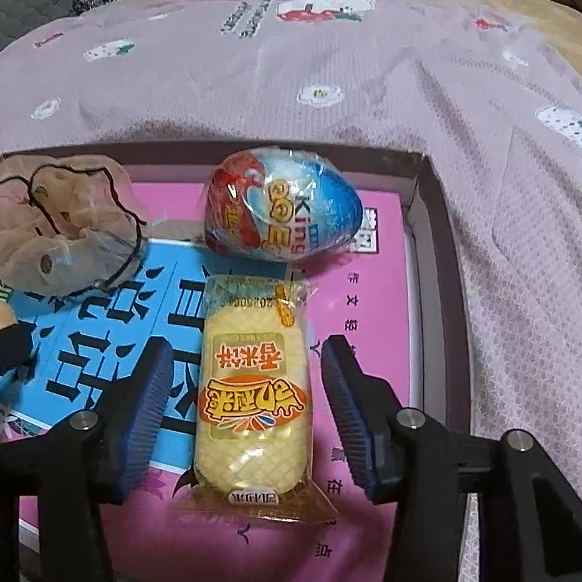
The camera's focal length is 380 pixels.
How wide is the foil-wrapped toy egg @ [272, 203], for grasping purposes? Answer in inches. 2.0
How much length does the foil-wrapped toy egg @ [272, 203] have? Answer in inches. 2.9
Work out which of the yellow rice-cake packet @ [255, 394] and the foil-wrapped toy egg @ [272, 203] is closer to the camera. yellow rice-cake packet
